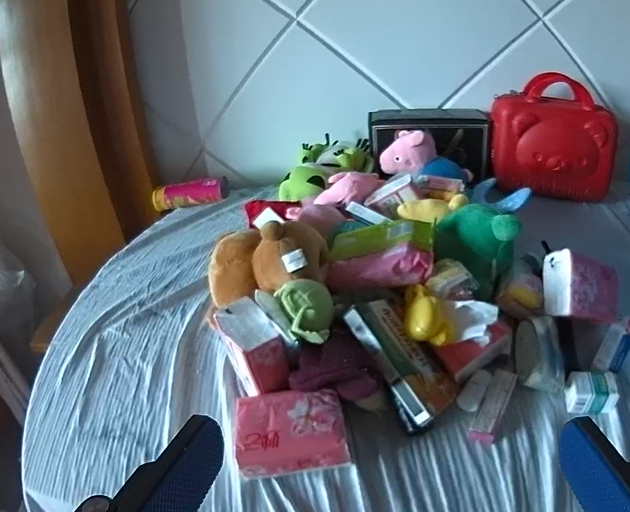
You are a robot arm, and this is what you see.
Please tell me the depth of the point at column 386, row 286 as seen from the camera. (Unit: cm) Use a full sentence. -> In this image, the depth of the point at column 386, row 286 is roughly 50.3 cm.
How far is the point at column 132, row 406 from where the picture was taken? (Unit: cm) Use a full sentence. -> Looking through the camera, the point at column 132, row 406 is about 51.5 cm away.
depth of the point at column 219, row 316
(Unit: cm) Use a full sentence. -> Looking through the camera, the point at column 219, row 316 is about 46.2 cm away.
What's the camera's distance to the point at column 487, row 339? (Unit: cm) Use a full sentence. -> The camera is separated from the point at column 487, row 339 by 41.9 cm.
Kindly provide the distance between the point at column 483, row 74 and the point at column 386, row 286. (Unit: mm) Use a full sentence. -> The 3D distance between the point at column 483, row 74 and the point at column 386, row 286 comes to 701 mm.
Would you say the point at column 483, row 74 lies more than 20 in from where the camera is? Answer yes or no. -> yes
